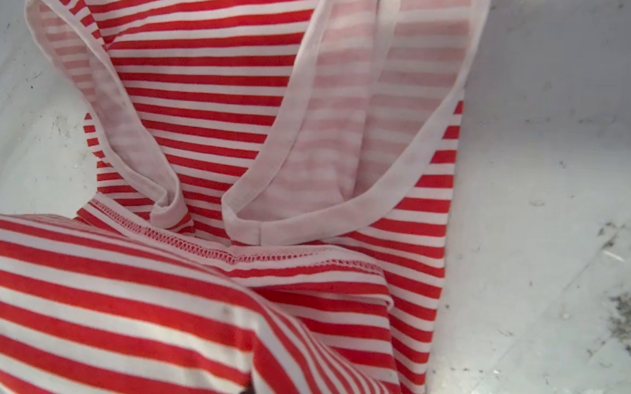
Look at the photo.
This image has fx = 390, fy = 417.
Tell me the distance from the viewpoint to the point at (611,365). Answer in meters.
I'd say 0.151 metres.
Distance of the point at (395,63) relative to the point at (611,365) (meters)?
It's about 0.127 metres.
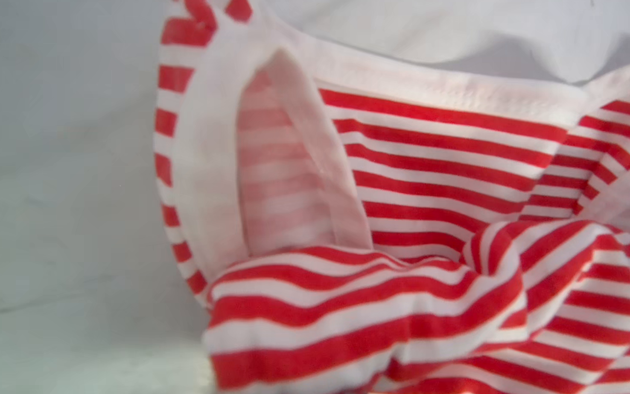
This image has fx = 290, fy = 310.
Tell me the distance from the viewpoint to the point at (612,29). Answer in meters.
I'd say 0.125 metres.
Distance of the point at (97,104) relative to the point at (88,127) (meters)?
It's about 0.007 metres.
